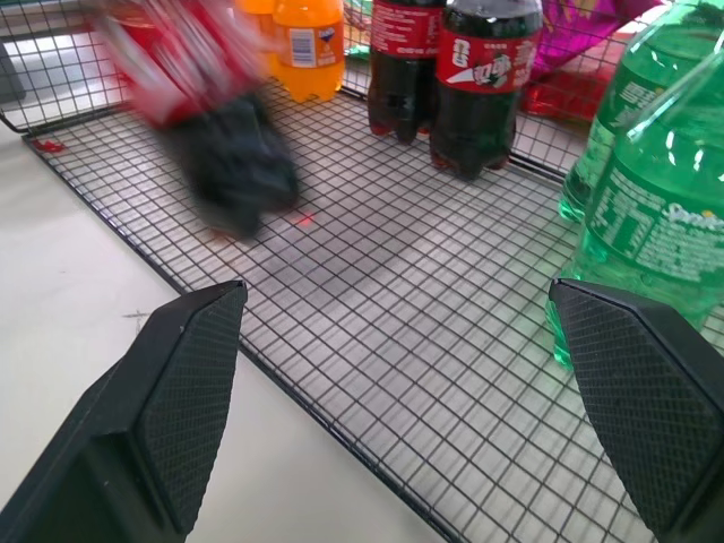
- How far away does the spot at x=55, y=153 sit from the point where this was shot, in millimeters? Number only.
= 340
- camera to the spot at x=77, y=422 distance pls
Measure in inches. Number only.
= 2.2
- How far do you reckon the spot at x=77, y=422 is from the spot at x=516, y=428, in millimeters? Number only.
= 179
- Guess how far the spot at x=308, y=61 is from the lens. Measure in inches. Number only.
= 15.3
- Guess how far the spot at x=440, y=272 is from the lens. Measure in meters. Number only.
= 0.262
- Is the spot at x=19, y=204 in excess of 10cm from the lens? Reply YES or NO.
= YES
